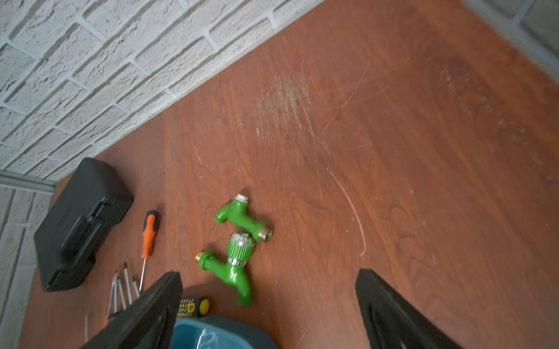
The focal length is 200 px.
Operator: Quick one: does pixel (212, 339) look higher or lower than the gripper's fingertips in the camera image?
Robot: lower
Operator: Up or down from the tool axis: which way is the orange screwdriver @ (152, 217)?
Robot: down
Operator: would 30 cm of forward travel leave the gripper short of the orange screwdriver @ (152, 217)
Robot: no
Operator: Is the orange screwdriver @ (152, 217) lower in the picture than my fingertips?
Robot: no
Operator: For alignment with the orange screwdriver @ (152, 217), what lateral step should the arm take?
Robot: 24.6 cm left
